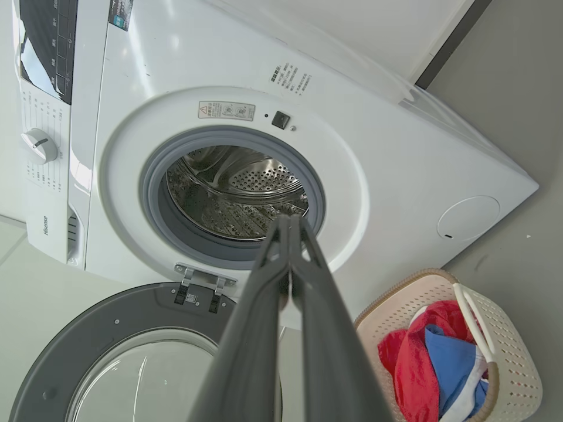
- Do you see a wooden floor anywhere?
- No
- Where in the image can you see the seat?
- Not visible
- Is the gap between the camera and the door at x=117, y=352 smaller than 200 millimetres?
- No
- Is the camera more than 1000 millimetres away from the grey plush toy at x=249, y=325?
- Not in view
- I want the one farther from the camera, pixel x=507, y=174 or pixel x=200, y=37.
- Pixel x=507, y=174
